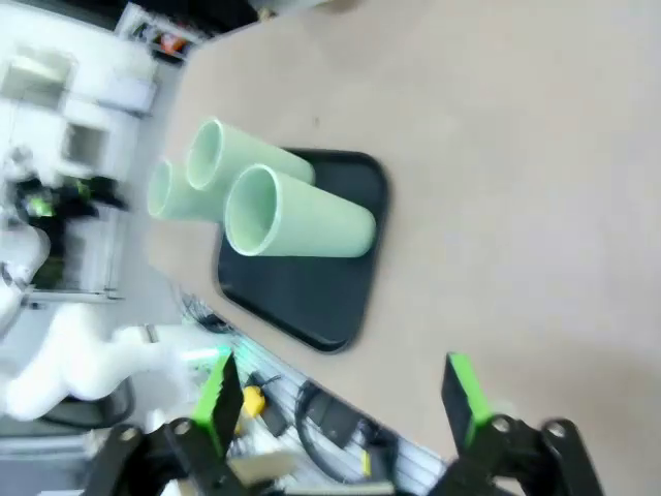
What is the depth value of the surface at (426, 278)? [cm]

39.9 cm

The surface at (541, 375) and the surface at (426, 278): distance? [cm]

16.2 cm

Could you estimate how far the surface at (114, 229) is from the camera? [cm]

371.1 cm

What's the distance from my viewpoint to the surface at (470, 312)? [cm]

36.2 cm

how far away is the surface at (541, 375) from the camera in this shot
[cm]

30.5 cm

Is the surface at (227, 227) out past 20 cm from the camera? Reply YES or NO.

YES

What's the camera's distance to the surface at (351, 42)? [cm]

49.6 cm

Quick one: depth of the surface at (348, 278)? [cm]

47.1 cm

